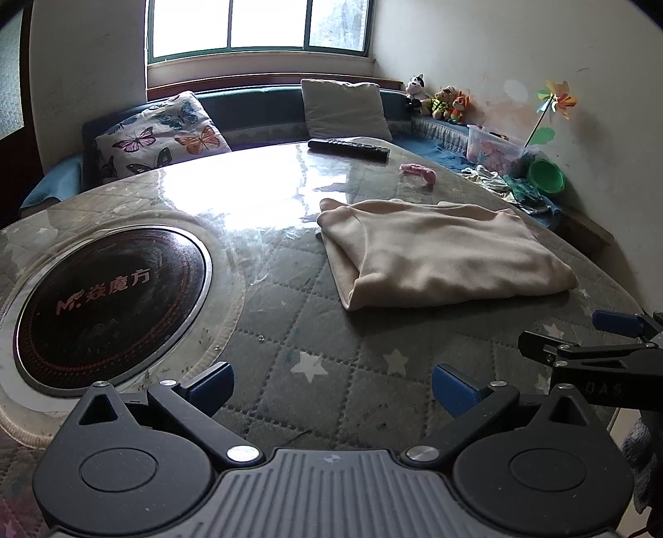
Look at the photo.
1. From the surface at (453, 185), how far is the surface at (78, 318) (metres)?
0.560 m
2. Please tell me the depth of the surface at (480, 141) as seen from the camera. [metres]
1.583 m
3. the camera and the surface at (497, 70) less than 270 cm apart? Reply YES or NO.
YES
